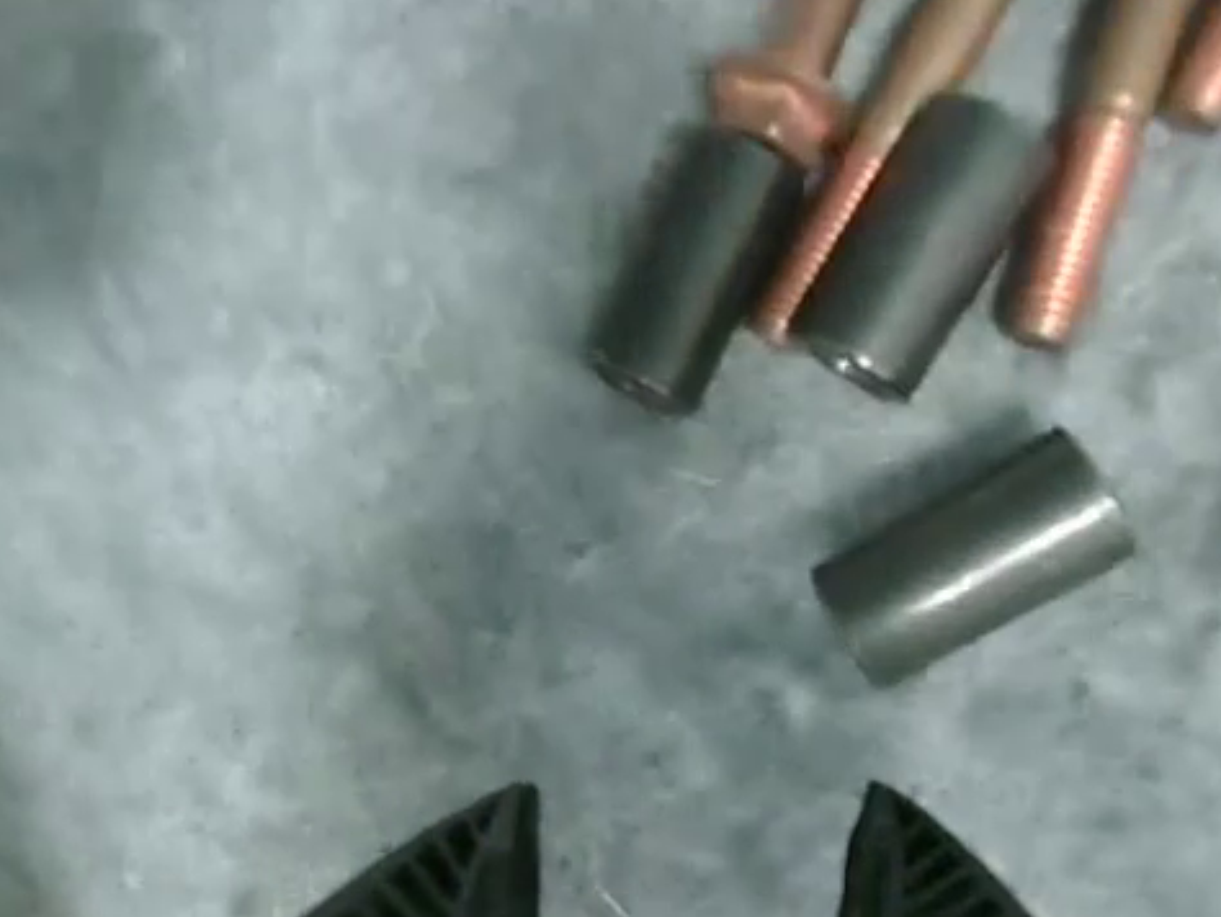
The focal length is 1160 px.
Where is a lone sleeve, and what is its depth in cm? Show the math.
Position in the image: (972, 557)
Endpoints: (840, 635), (1104, 484)
Apparent size = √((1104 - 840)² + (635 - 484)²) = 304 px
True size ≈ 3.4 cm
Depth = focal length × true size / apparent size = 1160 × 3.4 / 304 = 13.0 cm
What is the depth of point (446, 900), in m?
0.109
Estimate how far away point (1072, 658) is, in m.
0.142
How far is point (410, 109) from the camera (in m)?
0.187
